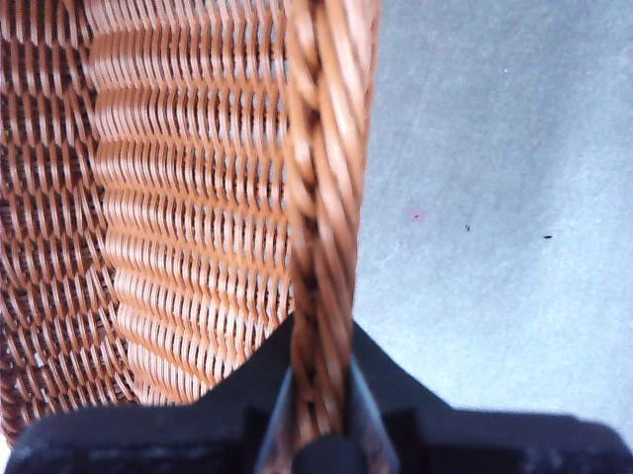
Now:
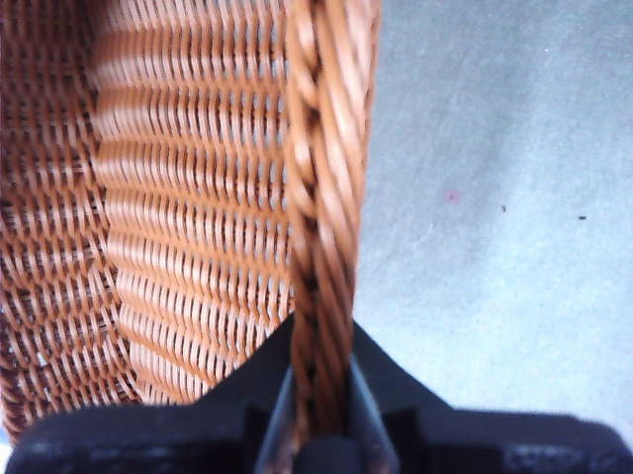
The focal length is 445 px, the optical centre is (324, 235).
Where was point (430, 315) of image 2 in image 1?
[398, 332]
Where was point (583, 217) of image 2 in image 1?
[548, 236]
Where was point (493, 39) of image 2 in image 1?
[452, 62]
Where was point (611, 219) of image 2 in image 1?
[579, 238]
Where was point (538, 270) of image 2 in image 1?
[504, 289]
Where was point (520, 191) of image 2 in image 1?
[484, 210]
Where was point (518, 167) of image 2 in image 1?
[481, 186]
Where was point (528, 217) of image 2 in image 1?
[492, 236]
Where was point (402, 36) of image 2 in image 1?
hidden
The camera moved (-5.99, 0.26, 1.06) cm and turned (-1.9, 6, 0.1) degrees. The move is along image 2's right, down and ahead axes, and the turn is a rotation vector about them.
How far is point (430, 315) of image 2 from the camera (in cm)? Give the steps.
Same point in image 1: (398, 332)
Lens distortion: small
Without the rotation = (398, 332) rotated by (1.9, -6, -0.1) degrees = (351, 316)
Disparity in x = 351 - 430 = -79 px
Pixels from centre = 351 - 324 = 27 px
Depth = (focal length * move right - pixels from centre * move ahead) / disparity = (445 * (-5.99) - 27 * 1.06) / (-79) = (-2665.55 - 28.62) / (-79) = -2694.17 / (-79) = 34.1 cm
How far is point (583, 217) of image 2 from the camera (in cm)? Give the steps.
Same point in image 1: (548, 236)
Lens distortion: small
Without the rotation = (548, 236) rotated by (1.9, -6, -0.1) degrees = (492, 221)
Disparity in x = 492 - 583 = -91 px
Pixels from centre = 492 - 324 = 168 px
Depth = (focal length * move right - pixels from centre * move ahead) / disparity = (445 * (-5.99) - 168 * 1.06) / (-91) = (-2665.55 - 178.08) / (-91) = -2843.63 / (-91) = 31.2 cm
